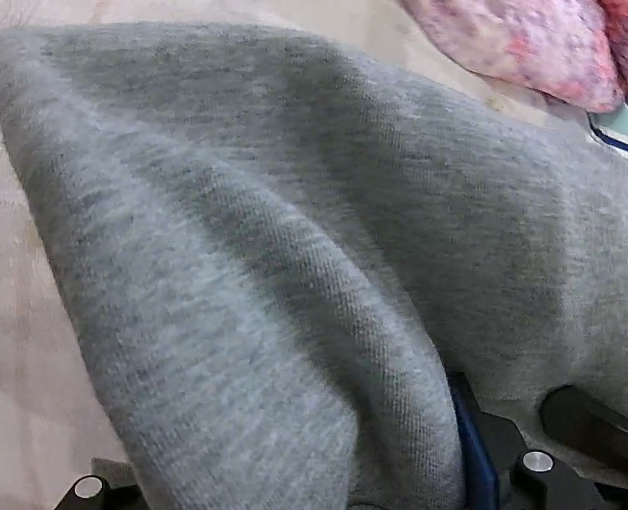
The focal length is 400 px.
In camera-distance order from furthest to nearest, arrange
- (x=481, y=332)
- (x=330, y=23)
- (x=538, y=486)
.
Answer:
1. (x=330, y=23)
2. (x=481, y=332)
3. (x=538, y=486)

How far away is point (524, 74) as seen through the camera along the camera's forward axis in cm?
53.1

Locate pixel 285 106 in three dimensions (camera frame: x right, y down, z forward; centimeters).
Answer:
(-0.8, -3.9, 9.9)

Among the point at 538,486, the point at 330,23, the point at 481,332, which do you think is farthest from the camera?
the point at 330,23

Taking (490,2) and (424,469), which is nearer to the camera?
(424,469)

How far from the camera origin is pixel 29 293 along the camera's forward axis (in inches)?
10.93

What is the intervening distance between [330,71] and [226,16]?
369mm

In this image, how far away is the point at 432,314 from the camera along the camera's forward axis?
10.1cm

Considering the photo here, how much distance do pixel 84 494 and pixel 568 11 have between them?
32.98 inches

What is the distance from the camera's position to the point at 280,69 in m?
0.099

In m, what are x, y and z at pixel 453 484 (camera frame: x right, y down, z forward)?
(0.030, 0.051, 0.075)

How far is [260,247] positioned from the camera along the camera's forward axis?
0.263ft

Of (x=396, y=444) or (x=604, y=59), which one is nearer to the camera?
(x=396, y=444)

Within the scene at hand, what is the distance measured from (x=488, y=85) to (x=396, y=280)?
0.573 m

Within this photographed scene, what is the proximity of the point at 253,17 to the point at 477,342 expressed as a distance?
0.429 m

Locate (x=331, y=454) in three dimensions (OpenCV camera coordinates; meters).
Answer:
(0.003, 0.039, 0.071)

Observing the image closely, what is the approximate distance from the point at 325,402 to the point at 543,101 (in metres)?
0.735

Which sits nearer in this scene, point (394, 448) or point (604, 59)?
point (394, 448)

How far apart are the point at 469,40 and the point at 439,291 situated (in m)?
0.542

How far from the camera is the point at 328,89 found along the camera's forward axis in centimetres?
9.7

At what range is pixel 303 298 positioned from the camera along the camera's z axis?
0.260 ft

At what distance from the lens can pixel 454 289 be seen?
9.6 cm

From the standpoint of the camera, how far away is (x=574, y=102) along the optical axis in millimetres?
616
